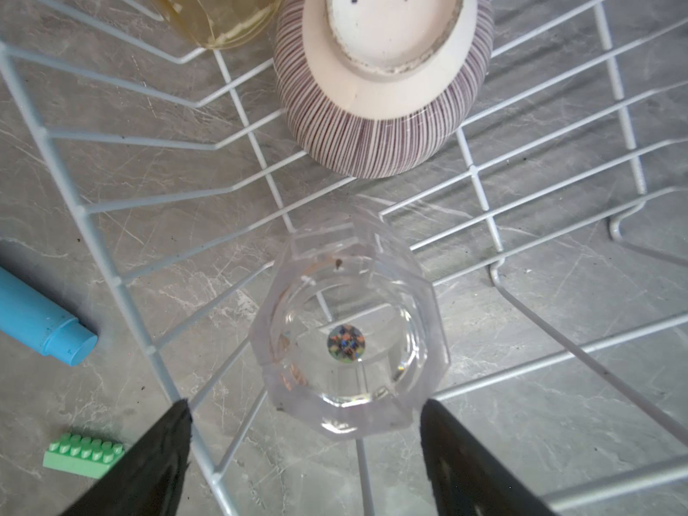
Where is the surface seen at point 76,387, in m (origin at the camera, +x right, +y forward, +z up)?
(-0.231, 0.222, -0.105)

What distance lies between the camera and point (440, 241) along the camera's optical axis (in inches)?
8.19

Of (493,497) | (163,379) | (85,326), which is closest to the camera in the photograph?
(493,497)

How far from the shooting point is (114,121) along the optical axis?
0.611 feet

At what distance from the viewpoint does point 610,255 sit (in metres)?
0.21

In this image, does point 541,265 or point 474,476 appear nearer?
point 474,476

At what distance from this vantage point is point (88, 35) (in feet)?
0.58

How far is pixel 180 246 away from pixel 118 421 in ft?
0.53

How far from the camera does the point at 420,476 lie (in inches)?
9.54

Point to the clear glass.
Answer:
(351, 340)

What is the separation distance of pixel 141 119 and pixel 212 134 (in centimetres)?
5.3

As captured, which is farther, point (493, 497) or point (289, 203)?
point (289, 203)

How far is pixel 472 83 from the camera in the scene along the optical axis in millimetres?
135

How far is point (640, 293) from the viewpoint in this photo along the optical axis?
0.22 metres

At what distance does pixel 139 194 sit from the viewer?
0.20m

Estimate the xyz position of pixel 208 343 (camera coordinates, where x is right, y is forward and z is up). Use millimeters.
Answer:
(-108, 218, -64)

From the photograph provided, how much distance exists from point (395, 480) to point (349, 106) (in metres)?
0.26

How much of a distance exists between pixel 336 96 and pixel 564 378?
238 mm
